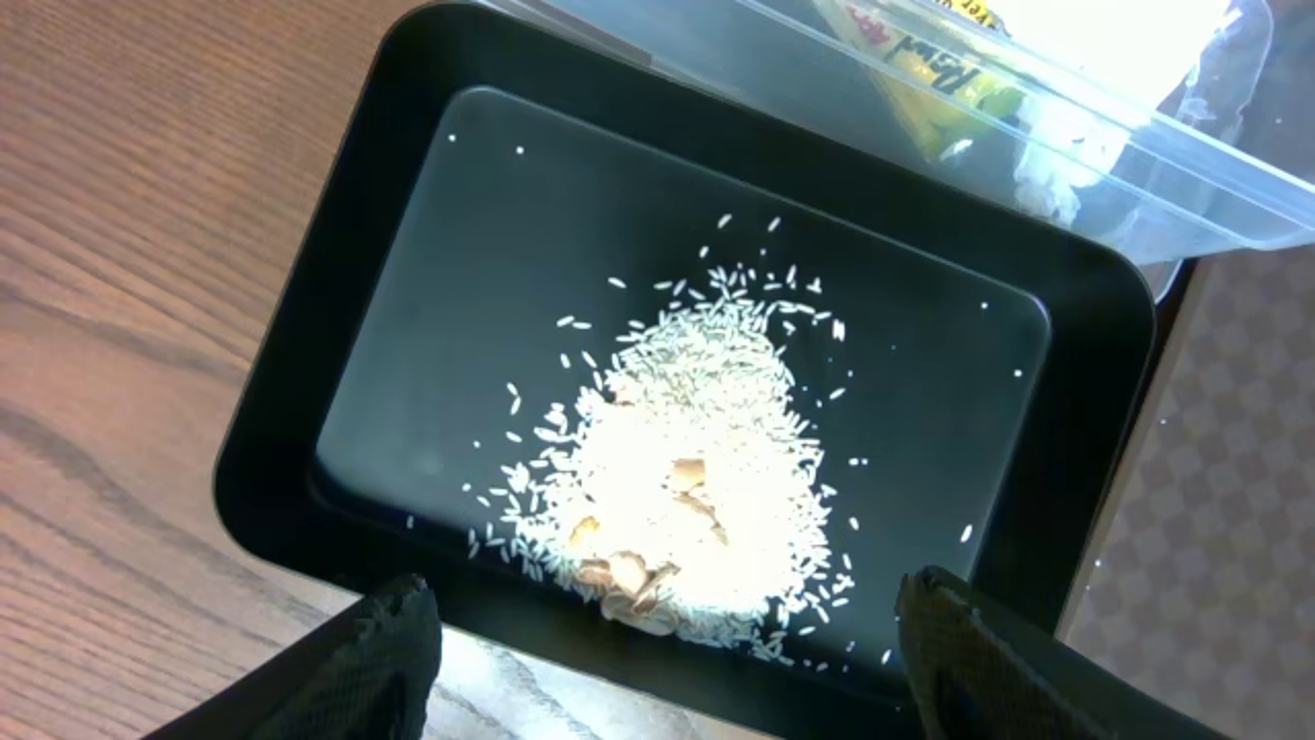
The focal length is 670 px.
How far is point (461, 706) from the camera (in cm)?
24.5
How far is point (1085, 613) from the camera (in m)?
0.26
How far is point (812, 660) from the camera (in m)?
0.25
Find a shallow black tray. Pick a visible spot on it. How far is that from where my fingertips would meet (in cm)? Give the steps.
Where the fingertips would meet: pixel (656, 607), depth ≈ 9.5 cm
Shallow black tray: pixel (477, 229), depth ≈ 24.6 cm
Forward = object depth - fingertip depth = 24.6 - 9.5 = 15.1 cm
Right of the fingertips ≈ -6.7 cm
Down from the fingertips ≈ -8.6 cm
Straight-line distance = sqrt(forward^2 + right^2 + down^2) = sqrt(15.1^2 + (-6.7)^2 + (-8.6)^2) = 18.6 cm
